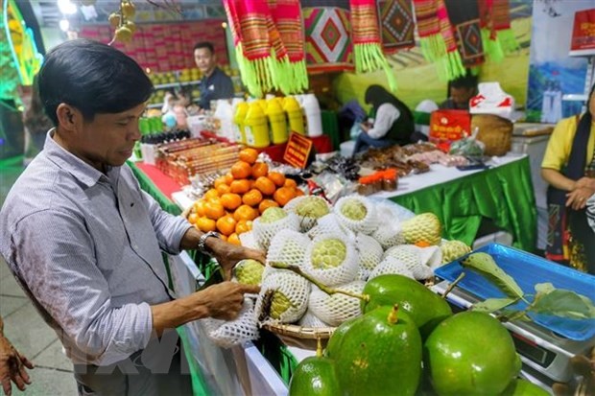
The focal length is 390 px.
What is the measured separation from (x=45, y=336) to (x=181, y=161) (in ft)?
5.59

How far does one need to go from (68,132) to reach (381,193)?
1.80m

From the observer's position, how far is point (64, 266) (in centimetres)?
95

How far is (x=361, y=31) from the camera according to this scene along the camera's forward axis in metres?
2.52

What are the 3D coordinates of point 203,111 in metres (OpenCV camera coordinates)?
(-1.11, -1.02, 4.59)

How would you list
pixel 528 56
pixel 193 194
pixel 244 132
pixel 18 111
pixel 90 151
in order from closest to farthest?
1. pixel 90 151
2. pixel 193 194
3. pixel 244 132
4. pixel 528 56
5. pixel 18 111

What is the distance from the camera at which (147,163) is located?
11.9 ft

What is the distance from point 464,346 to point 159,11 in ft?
25.3

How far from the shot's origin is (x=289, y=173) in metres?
2.39

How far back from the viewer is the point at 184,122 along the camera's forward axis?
170 inches

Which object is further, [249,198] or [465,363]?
[249,198]

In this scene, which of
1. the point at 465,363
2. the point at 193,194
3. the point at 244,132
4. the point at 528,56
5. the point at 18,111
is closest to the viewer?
the point at 465,363

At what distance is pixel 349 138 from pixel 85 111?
5679mm

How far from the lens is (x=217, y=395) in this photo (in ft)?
5.84

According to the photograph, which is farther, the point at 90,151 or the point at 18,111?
the point at 18,111

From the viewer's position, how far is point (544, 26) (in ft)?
11.8

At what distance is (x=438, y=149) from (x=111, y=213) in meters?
2.76

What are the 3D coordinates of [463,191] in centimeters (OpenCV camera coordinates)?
(114, -5, 266)

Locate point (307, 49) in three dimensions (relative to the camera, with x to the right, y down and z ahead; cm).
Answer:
(7, -107, 279)

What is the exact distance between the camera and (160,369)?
145 centimetres

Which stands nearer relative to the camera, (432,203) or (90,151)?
(90,151)

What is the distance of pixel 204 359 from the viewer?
72.9 inches

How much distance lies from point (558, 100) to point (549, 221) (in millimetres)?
1796
